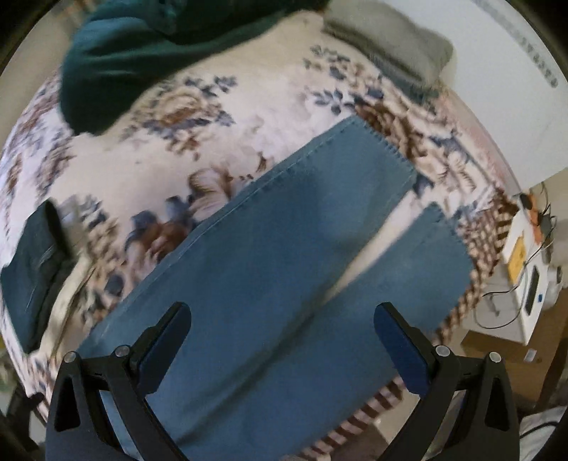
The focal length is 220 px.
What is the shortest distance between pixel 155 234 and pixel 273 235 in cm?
17.5

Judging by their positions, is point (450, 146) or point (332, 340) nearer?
point (332, 340)

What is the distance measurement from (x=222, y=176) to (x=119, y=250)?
20.2 cm

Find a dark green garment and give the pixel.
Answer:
(117, 64)

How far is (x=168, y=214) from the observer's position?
0.957 ft

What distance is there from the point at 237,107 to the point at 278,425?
51.0 centimetres

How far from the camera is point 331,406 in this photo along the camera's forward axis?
24.9 centimetres

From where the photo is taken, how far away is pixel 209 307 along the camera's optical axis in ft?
0.885

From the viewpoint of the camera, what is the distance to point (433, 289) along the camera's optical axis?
29.3cm

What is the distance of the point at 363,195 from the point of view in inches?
12.20

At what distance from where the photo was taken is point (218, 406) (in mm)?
236

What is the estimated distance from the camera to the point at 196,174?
30.2 centimetres

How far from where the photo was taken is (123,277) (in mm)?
268

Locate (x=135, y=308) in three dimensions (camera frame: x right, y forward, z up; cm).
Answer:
(-21.8, 25.9, -9.9)

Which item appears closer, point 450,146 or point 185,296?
point 185,296

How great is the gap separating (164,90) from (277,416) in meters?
0.606

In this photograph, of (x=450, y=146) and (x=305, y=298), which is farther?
(x=450, y=146)

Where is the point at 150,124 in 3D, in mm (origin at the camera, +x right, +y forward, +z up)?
(-244, 307, 214)
